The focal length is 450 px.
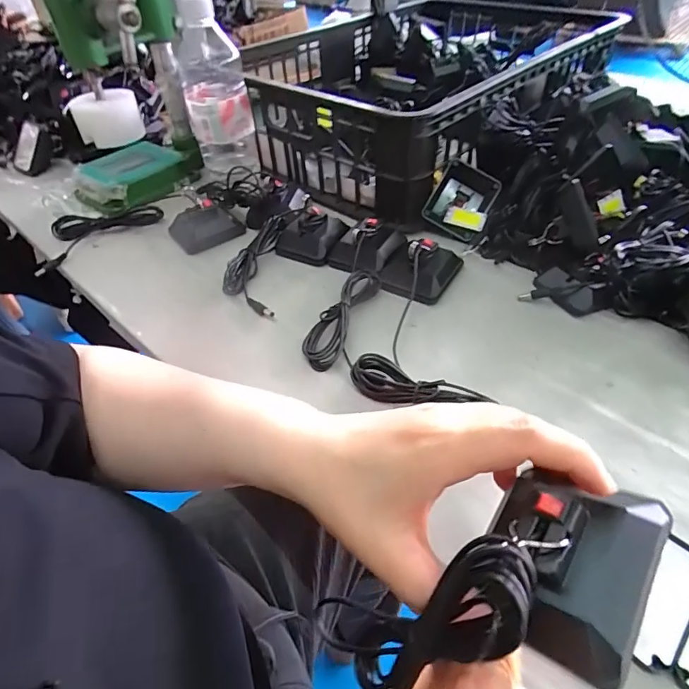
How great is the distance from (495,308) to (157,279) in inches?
15.19

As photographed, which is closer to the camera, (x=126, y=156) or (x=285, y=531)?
(x=285, y=531)

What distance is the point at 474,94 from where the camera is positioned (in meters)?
0.533

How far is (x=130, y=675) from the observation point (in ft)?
0.548

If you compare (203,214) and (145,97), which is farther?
(145,97)

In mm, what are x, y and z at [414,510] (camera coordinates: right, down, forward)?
(30, 71, 194)

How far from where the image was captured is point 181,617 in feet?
0.663

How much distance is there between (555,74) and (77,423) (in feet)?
2.501

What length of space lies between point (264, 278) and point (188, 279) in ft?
0.313

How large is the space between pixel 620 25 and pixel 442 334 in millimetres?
698

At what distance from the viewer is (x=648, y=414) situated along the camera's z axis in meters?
0.355

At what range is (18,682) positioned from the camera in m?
0.145

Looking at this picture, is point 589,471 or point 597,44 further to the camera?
point 597,44

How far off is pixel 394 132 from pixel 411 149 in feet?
0.092

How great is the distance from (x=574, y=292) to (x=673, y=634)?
287mm

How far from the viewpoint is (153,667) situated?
0.577ft

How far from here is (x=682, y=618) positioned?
9.89 inches

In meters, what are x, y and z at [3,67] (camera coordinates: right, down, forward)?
(-0.619, -0.503, 0.823)

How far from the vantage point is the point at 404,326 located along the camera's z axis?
17.16 inches

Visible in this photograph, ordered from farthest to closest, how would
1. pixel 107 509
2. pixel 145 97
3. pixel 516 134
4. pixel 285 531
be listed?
pixel 145 97, pixel 516 134, pixel 285 531, pixel 107 509

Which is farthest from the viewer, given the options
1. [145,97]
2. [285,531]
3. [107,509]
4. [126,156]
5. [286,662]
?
[145,97]

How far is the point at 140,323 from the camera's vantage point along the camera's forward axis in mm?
495

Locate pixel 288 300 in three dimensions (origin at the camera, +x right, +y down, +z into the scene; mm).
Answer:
(-59, -46, 474)
